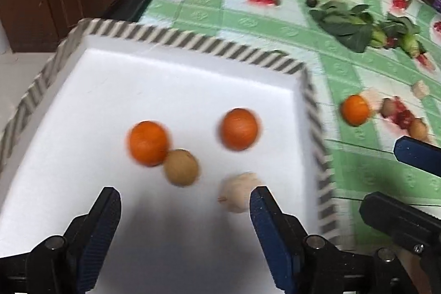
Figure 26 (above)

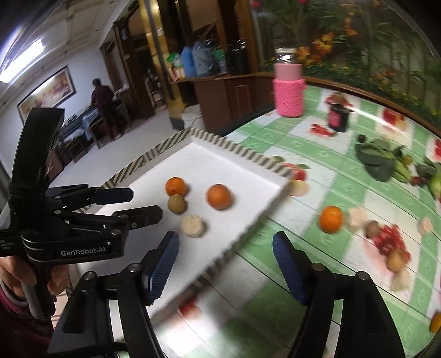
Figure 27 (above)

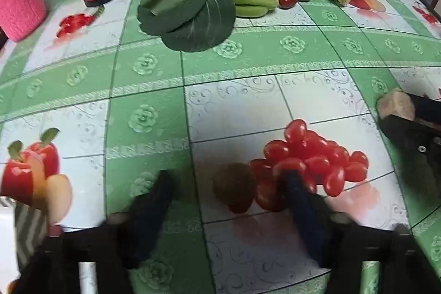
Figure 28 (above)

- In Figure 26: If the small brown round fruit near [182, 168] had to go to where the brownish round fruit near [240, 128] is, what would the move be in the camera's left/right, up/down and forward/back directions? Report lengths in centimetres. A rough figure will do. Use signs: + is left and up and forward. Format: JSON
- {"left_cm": -4, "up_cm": 3, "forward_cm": 2}
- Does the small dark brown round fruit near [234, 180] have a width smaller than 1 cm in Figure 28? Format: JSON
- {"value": false}
